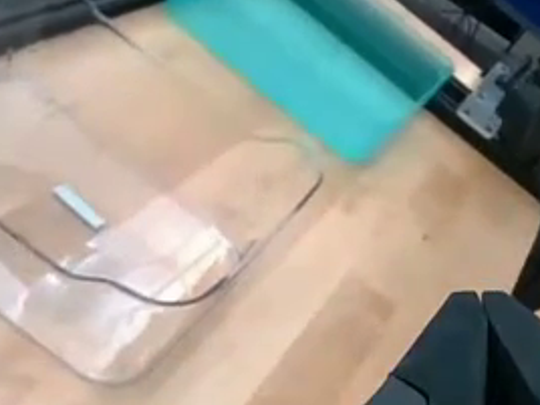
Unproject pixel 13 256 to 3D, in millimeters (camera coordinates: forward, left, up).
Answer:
(428, 149, -33)

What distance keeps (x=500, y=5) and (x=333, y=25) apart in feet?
5.973

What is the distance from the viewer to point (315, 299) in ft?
1.620

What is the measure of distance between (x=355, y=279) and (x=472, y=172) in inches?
9.76

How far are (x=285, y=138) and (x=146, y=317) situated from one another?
0.233 m

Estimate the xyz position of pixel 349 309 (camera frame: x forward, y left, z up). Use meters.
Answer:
(0.500, -0.062, -0.082)

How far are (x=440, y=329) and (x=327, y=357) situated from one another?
15.30 inches

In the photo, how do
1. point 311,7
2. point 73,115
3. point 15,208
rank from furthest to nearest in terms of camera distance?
point 311,7 → point 73,115 → point 15,208

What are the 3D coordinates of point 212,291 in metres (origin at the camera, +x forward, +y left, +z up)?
(0.464, 0.037, -0.061)

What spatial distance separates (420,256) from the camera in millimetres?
571

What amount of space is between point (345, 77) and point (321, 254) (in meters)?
0.255

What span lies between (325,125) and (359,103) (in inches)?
1.58

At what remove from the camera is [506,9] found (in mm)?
2306

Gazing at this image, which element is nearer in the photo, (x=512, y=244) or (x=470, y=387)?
(x=470, y=387)

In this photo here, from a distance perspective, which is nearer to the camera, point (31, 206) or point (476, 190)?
point (31, 206)

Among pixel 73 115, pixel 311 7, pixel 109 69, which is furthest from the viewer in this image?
pixel 311 7

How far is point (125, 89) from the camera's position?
0.563 metres

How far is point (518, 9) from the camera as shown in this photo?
7.512 ft

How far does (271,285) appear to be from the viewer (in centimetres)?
48.7

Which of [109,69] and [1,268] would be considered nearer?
[1,268]

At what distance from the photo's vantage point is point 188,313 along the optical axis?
1.465 ft

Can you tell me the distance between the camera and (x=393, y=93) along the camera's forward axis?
2.381 feet

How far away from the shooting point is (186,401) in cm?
40.5
